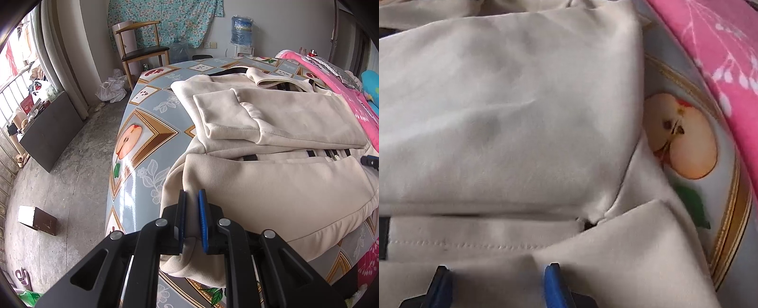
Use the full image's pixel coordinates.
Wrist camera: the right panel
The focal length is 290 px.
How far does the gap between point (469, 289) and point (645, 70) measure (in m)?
0.20

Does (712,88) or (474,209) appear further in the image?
(712,88)

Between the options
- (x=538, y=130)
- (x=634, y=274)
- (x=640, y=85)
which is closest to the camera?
(x=634, y=274)

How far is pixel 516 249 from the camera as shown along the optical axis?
127 mm

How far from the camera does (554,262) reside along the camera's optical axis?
0.11 m

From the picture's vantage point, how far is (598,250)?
0.391 feet

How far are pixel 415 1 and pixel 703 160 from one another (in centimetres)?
28.3

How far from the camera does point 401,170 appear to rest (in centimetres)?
12.2

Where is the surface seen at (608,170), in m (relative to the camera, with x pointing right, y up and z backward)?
(0.019, -0.007, -0.138)

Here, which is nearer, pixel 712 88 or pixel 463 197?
pixel 463 197

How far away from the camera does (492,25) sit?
0.21 m

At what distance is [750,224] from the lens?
15.5 centimetres

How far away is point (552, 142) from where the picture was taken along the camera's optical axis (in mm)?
143

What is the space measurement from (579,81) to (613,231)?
98 mm

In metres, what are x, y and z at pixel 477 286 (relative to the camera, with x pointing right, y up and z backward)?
(-0.036, -0.054, -0.104)

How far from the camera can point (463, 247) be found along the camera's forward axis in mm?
124

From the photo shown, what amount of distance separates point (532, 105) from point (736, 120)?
7.63 inches

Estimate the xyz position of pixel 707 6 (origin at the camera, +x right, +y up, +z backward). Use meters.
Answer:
(0.209, 0.215, -0.343)

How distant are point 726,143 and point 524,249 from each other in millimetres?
160

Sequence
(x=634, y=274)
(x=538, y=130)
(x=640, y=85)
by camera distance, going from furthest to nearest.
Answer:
(x=640, y=85) > (x=538, y=130) > (x=634, y=274)

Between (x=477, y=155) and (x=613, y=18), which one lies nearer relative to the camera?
(x=477, y=155)

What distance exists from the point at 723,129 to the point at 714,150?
3.2 cm

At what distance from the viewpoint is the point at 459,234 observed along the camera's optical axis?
12.6 centimetres
